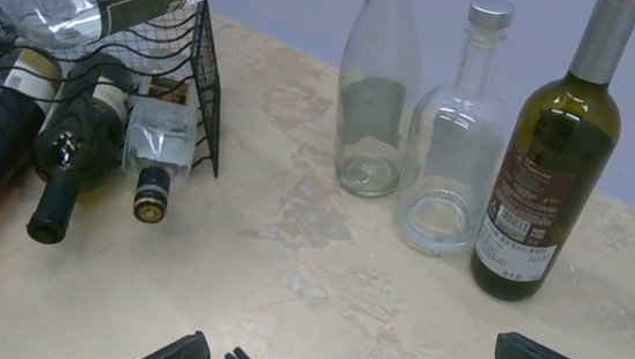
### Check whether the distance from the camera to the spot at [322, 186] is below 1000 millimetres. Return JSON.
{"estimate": true}

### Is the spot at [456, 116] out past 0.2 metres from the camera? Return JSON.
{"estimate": true}

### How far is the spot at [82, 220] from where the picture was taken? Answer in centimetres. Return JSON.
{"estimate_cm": 53.5}

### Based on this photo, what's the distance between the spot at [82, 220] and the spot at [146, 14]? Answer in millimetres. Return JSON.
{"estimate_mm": 233}

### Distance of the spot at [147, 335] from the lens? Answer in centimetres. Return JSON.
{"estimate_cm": 43.1}

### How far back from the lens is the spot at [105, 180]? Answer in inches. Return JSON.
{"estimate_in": 21.5}

